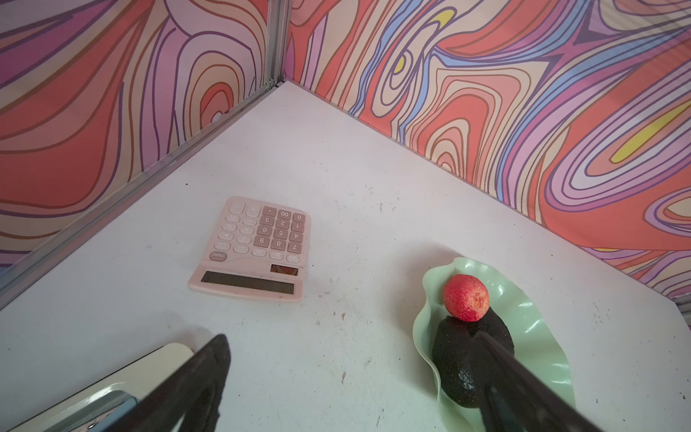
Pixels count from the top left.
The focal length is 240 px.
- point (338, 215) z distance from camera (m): 0.413
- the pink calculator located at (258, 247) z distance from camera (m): 0.311
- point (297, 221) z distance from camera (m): 0.360
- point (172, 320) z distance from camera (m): 0.260
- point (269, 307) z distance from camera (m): 0.298
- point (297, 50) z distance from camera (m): 0.567
